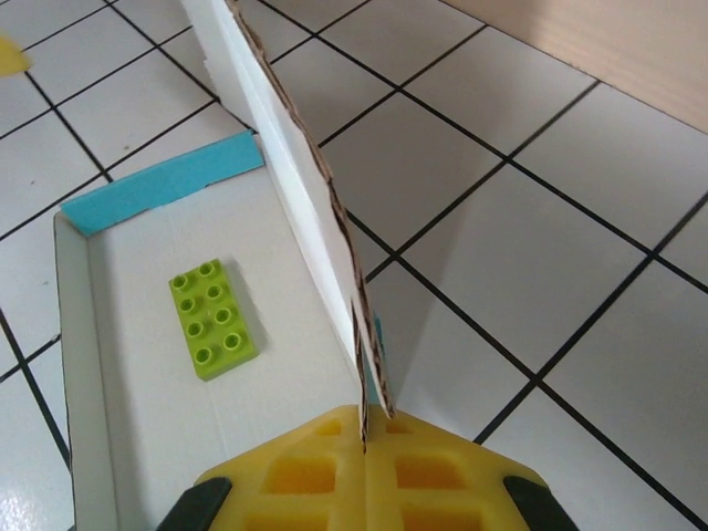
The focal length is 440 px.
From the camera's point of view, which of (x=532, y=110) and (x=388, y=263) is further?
(x=532, y=110)

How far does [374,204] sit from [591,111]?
161mm

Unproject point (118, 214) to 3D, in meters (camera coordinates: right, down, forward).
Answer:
(-0.152, -0.036, 0.282)

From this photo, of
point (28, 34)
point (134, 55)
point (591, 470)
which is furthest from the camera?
point (28, 34)

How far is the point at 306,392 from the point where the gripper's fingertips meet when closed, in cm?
13.6

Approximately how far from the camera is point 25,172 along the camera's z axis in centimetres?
32.4

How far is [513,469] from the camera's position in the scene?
64 mm

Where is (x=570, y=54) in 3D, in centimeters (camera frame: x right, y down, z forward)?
(15.4, -15.3, 30.7)

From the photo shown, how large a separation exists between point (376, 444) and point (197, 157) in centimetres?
25.1

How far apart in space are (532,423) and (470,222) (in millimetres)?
116

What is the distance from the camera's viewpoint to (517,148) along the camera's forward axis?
0.928ft

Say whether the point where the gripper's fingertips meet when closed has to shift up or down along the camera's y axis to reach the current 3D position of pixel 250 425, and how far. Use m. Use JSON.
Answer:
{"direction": "down", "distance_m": 0.044}

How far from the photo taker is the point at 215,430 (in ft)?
0.720

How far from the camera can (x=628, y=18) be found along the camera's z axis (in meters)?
0.264

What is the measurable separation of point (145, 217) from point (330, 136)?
0.137m

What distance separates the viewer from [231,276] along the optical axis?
26.2 cm

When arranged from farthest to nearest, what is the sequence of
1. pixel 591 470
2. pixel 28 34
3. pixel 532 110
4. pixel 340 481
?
pixel 28 34 > pixel 532 110 > pixel 591 470 > pixel 340 481

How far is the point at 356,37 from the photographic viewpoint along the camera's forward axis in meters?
0.355

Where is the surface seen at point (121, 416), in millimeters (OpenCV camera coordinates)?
(-122, 77, 228)

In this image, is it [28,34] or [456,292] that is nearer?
[456,292]

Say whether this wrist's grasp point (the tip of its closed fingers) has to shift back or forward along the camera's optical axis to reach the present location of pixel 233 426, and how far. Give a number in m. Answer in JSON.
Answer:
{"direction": "forward", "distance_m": 0.127}

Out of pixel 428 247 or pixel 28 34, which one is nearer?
pixel 428 247

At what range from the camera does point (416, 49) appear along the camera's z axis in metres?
0.340

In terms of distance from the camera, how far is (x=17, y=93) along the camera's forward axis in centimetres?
37.2

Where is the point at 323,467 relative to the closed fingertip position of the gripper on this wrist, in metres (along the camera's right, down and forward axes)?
(-0.007, -0.002, -0.022)

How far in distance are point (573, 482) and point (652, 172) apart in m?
0.189

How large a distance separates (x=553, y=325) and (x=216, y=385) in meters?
0.180
